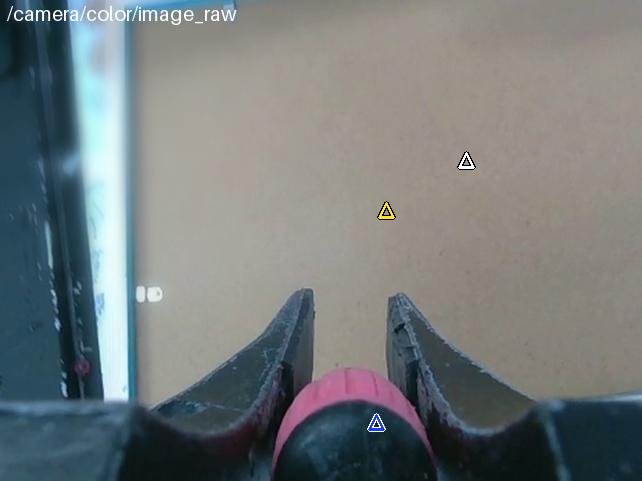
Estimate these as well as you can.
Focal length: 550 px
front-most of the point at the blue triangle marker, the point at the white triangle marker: point at the blue triangle marker
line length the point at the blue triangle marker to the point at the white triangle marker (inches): 11.7
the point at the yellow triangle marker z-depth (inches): 13.7
